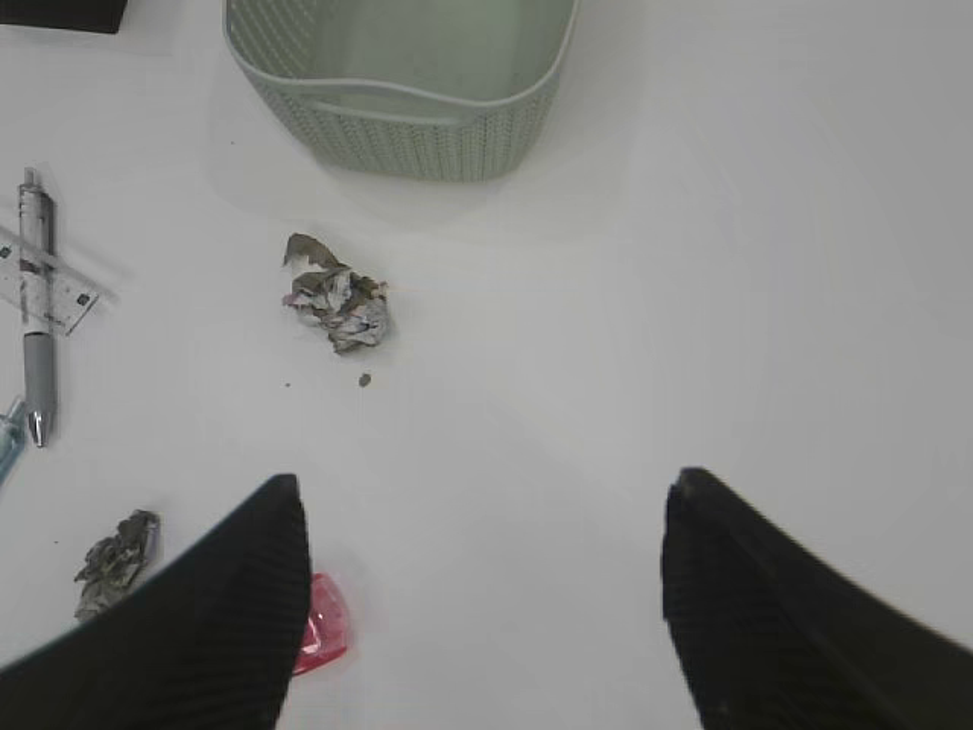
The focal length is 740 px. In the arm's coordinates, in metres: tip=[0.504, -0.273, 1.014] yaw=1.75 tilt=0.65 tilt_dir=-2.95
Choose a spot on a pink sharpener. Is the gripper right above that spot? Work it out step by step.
Pink sharpener: at (320, 639)
Where the gripper would land: (479, 502)
Gap right in the image ≈ -0.068 m
Gap up in the image ≈ -0.056 m
Image right, in the arm's axes = (cos(yaw), sin(yaw)) = (cos(1.75), sin(1.75)) = (-0.178, 0.984)
Image up, in the arm's axes = (-sin(yaw), cos(yaw)) = (-0.984, -0.178)
Move = gap right × image right + gap up × image up = -0.068 × (-0.178, 0.984) + (-0.056) × (-0.984, -0.178) = (0.067, -0.057) m
New position = tip + move = (0.504, -0.273) + (0.067, -0.057) = (0.571, -0.330) m
Length of the move = √(0.067² + (-0.057)²) = 0.088 m
Lined up (within 0.02 m)? 0.088 ≥ 0.02, so no
